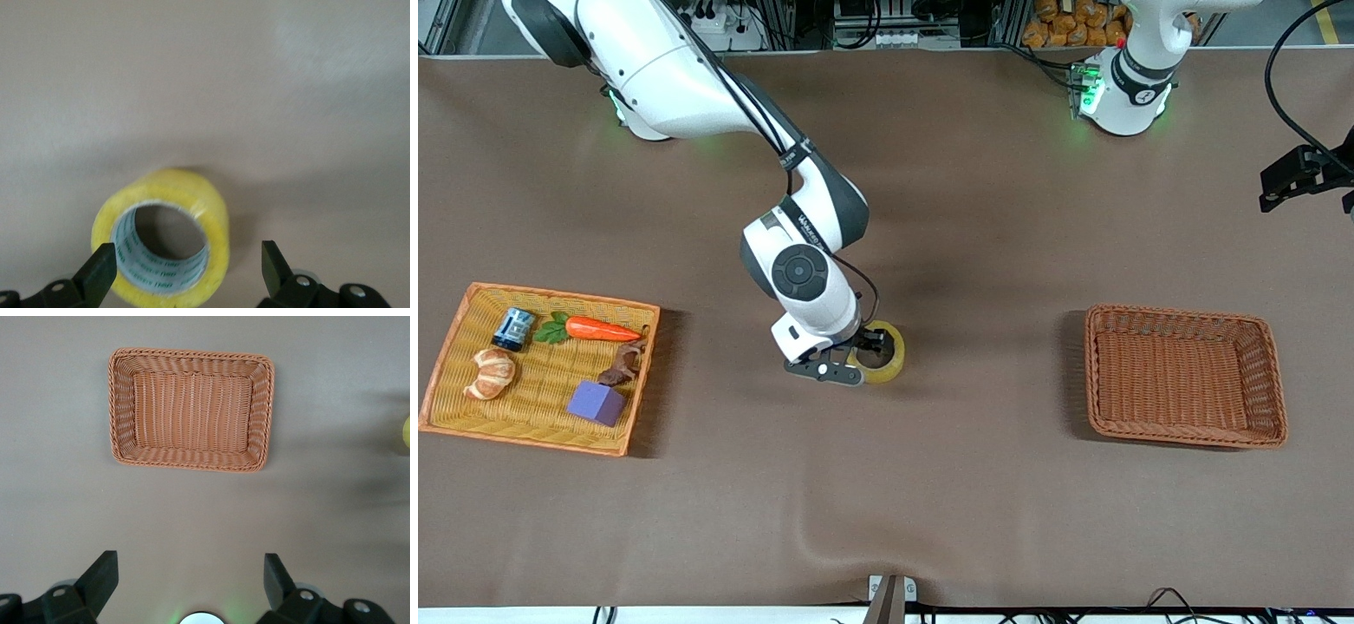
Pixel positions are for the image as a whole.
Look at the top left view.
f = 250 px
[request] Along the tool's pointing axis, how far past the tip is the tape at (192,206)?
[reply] Approximately 14 millimeters
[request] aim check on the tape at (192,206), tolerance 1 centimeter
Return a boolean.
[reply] False
